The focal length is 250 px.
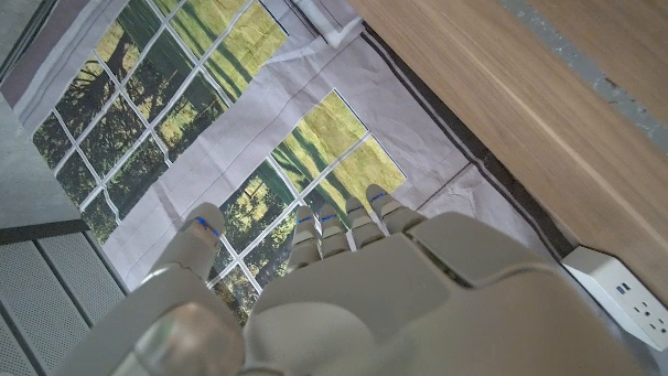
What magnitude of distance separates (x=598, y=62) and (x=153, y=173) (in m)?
0.773

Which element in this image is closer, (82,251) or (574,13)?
(574,13)

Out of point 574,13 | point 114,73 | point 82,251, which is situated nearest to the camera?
point 574,13

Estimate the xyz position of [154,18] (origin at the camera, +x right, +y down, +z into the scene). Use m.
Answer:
(-0.446, -0.387, 0.613)

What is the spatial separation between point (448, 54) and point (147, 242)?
2.372 feet

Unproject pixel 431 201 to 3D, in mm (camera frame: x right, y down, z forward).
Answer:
(189, 24, 487)

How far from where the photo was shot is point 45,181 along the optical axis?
42.15 inches

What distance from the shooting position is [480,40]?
0.997ft

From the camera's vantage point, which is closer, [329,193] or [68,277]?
[329,193]

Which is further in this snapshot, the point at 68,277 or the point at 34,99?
the point at 68,277

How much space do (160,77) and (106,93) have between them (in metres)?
0.174

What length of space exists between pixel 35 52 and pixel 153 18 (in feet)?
1.374

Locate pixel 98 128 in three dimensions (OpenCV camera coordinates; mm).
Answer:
(-628, -145, 644)

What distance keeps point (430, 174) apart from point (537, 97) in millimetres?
219

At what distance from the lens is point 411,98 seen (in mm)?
513

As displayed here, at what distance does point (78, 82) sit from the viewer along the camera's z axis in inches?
26.12

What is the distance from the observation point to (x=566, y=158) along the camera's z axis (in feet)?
1.072

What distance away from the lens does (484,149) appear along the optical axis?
48.9cm

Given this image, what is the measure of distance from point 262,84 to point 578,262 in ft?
2.228

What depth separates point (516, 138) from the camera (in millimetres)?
384

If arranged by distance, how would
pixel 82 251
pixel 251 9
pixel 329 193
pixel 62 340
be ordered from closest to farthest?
1. pixel 329 193
2. pixel 251 9
3. pixel 62 340
4. pixel 82 251

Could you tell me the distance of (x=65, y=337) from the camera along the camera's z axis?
40.16 inches

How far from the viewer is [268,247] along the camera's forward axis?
1.774ft
